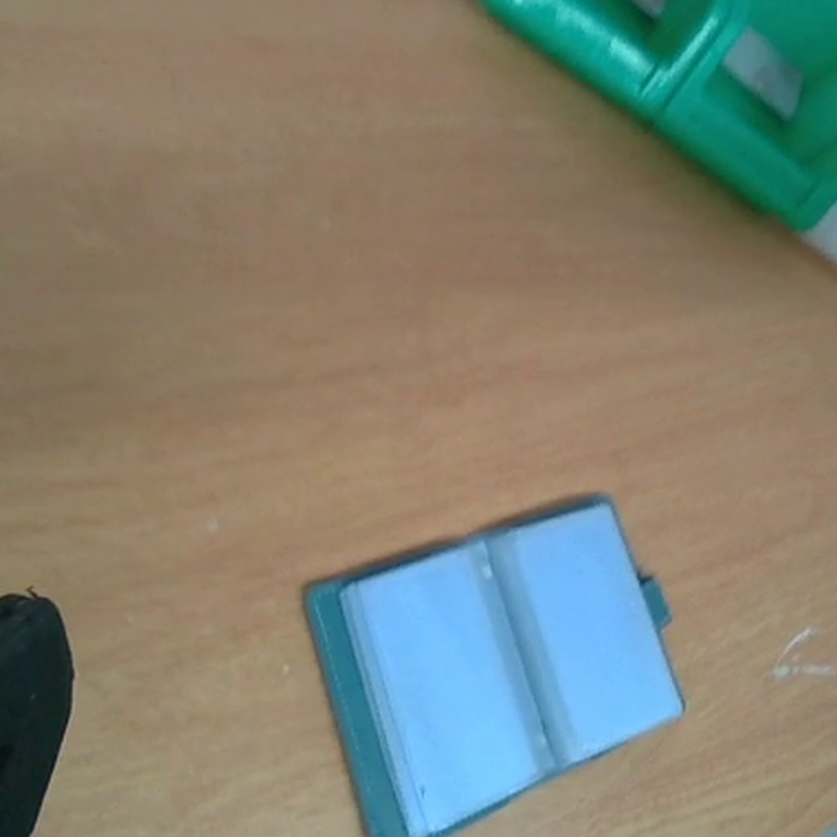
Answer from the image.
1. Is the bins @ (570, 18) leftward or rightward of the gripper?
Right.
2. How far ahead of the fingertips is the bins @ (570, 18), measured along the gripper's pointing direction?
42.6 centimetres.
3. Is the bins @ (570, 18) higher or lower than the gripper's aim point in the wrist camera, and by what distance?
Up by 2.8 centimetres.
